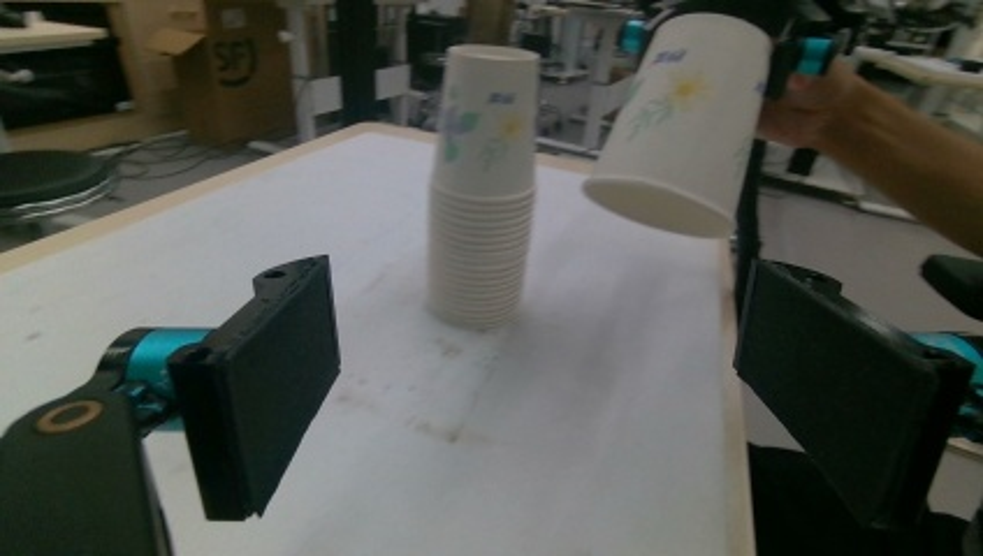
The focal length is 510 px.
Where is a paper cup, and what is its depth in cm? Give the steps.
Pixel: (490, 98)
Opposite edges: (442, 117), (534, 125)
Apparent size = √((534 - 442)² + (125 - 117)²) = 92 px
Actual size ≈ 5.6 cm
Depth = focal length · actual size / apparent size = 510 · 5.6 / 92 = 31.0 cm
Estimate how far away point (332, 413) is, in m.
0.280
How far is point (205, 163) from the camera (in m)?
2.242
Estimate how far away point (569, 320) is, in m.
0.382
